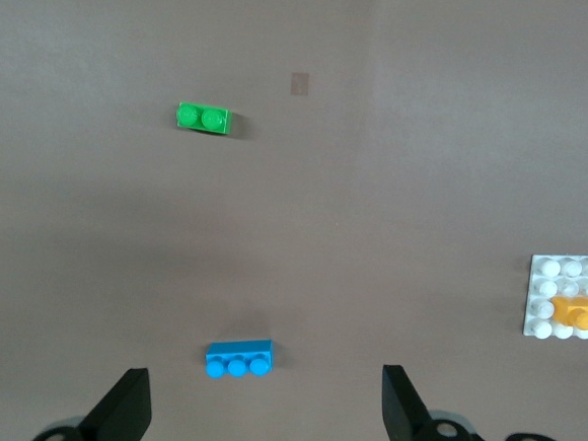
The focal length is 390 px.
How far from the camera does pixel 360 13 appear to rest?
52.2 cm

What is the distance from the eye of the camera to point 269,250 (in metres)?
0.581

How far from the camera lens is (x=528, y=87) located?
53.7 centimetres

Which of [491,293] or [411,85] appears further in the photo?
[491,293]

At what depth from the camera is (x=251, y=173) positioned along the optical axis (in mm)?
561

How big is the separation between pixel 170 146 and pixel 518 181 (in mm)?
498

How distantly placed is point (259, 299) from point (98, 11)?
456 mm

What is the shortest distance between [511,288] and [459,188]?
176 mm

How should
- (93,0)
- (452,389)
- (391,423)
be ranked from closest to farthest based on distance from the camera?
(391,423)
(93,0)
(452,389)

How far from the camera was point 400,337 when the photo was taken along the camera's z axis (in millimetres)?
603

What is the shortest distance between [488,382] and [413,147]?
39.1 centimetres

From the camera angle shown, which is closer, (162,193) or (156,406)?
(162,193)

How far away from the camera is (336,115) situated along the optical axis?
1.789 ft

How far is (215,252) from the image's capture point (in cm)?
58.2

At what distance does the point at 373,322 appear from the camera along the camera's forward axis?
1.965 feet

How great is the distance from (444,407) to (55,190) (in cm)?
68.4

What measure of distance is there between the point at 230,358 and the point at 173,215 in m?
0.226

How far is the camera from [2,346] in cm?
61.1

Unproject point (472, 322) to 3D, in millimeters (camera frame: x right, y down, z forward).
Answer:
(274, 157, 598)

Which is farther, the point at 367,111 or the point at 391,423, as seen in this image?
the point at 367,111

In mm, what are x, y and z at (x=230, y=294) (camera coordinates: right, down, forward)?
(-96, 112, 593)

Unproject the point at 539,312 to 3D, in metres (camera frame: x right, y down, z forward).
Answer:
(0.366, 0.138, 0.580)

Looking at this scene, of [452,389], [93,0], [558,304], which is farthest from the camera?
[452,389]
